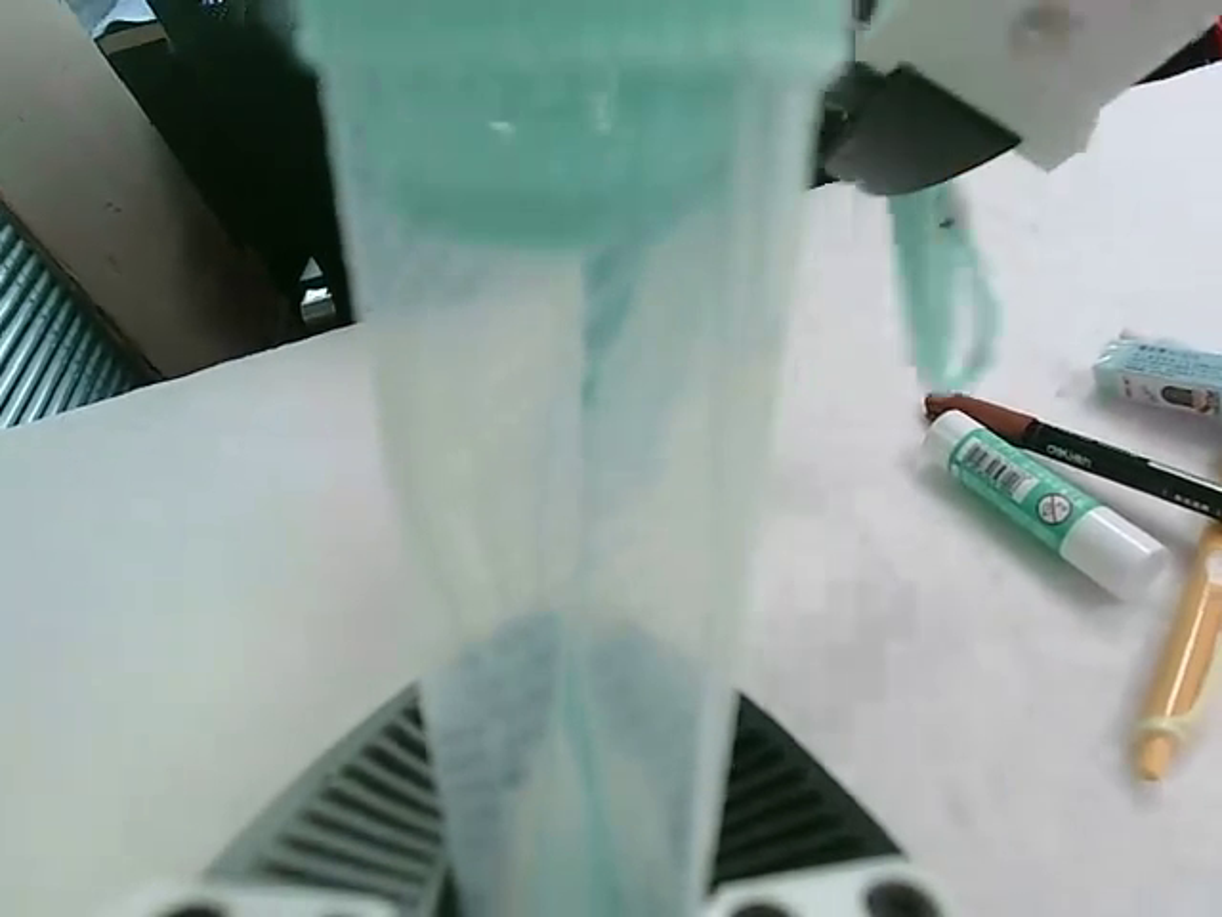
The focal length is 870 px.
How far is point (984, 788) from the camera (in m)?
0.211
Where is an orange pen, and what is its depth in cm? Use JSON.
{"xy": [1184, 661], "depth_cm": 21.8}
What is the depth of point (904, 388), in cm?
30.4
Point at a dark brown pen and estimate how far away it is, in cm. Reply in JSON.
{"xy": [1070, 449], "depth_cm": 26.8}
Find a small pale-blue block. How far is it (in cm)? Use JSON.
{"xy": [1154, 373], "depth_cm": 28.0}
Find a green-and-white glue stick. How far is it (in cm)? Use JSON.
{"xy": [1039, 501], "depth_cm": 25.2}
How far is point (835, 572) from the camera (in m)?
0.256
